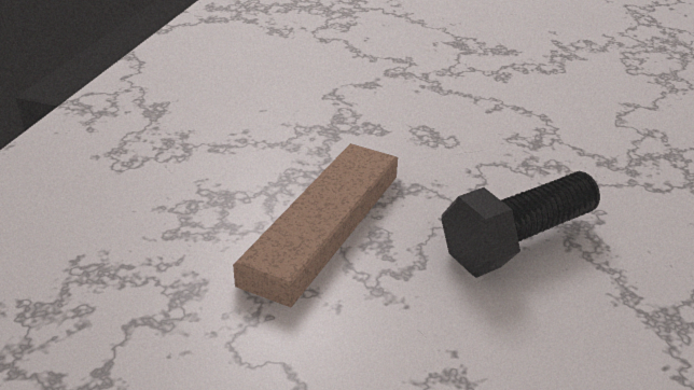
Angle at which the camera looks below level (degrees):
36°
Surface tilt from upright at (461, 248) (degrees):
0°
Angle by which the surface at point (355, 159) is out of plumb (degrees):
90°
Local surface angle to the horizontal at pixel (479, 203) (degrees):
0°
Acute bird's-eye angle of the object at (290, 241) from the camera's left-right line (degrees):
63°
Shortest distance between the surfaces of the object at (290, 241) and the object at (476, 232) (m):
0.029 metres
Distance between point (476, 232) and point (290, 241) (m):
0.061 metres
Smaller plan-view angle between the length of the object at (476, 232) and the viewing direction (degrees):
58°
